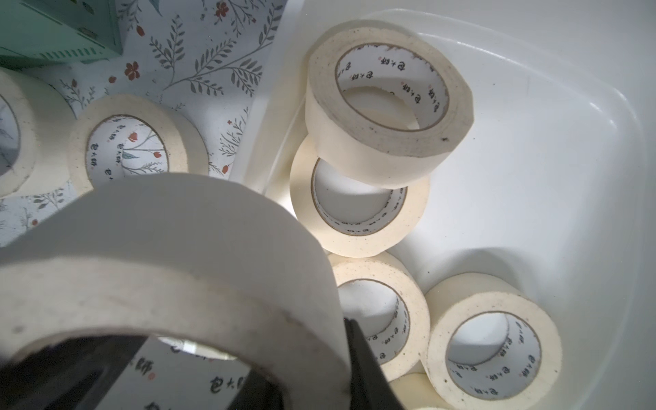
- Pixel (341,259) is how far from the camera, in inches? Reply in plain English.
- The camera sees pixel (341,259) at a depth of 8.4 in.
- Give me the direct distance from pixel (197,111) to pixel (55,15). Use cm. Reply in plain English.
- The estimated distance from pixel (55,15) to pixel (197,111) is 11.7 cm.
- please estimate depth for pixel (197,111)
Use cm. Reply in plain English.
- Relative to the camera, pixel (197,111) sits at a depth of 24.1 cm.
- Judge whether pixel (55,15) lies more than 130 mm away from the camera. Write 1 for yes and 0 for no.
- 1
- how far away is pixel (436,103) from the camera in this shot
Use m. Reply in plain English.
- In camera coordinates, pixel (436,103) has a depth of 0.173 m.
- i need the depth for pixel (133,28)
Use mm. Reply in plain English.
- The z-distance from the camera to pixel (133,28) is 237 mm.
